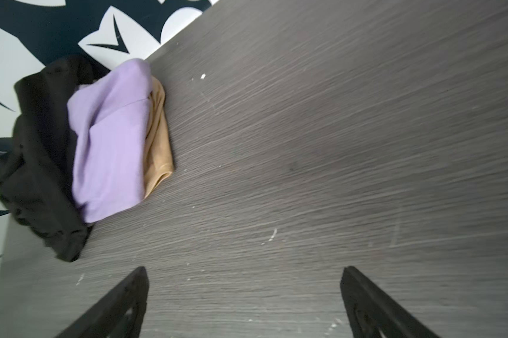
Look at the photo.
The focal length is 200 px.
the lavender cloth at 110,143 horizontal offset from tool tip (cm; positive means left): 18.4
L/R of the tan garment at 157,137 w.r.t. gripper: left
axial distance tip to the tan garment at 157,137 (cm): 20.8
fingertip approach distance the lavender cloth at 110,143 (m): 0.194
